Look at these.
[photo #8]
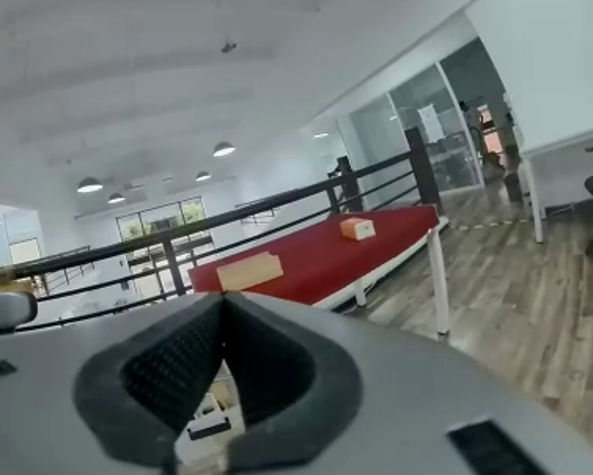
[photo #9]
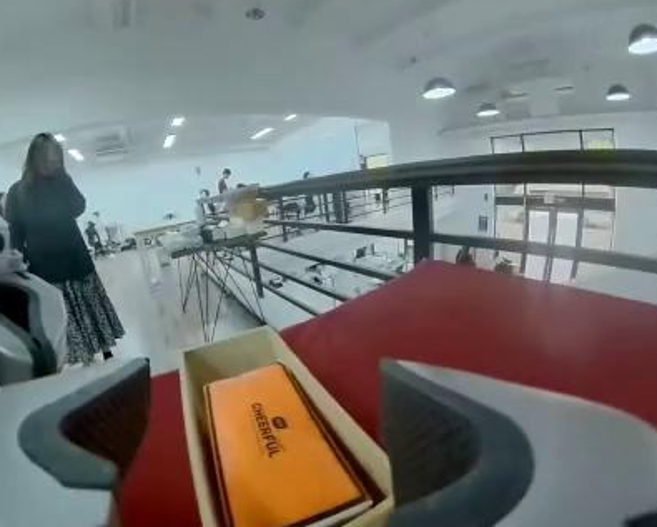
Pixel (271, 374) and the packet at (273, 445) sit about 0.3 ft from each other.
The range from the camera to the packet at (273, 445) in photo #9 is 0.5 ft.
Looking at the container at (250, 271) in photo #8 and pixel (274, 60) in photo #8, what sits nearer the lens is the container at (250, 271) in photo #8.
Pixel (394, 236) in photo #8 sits 3.5 ft from the camera.
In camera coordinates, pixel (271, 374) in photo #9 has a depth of 0.8 ft.
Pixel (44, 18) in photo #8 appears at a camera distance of 2.8 ft.
